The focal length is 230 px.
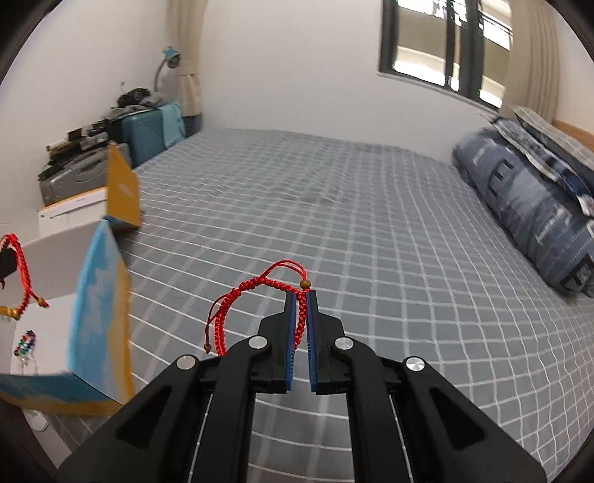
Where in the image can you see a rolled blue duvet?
(526, 208)

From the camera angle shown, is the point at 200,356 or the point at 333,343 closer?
the point at 333,343

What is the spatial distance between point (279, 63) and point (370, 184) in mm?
792

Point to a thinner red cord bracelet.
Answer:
[254,283]

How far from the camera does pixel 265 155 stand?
878 mm

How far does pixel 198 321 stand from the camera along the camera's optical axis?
262 millimetres

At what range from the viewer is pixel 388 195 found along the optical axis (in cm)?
69.3

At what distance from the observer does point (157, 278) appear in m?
0.311

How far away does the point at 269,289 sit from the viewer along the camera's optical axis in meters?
0.327

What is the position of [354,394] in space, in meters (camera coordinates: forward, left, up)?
(0.056, -0.015, -0.045)

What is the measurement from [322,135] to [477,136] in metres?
0.784

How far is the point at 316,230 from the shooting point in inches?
19.01

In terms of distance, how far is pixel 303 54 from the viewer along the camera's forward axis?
84.6 cm

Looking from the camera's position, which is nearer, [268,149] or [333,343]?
[333,343]

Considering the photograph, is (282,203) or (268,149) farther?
(268,149)

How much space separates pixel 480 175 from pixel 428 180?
0.796 feet

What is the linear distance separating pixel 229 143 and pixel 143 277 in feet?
2.746

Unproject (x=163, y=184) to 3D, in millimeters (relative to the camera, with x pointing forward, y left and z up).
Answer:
(631, 461, 188)

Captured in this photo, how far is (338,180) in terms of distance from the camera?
746 mm
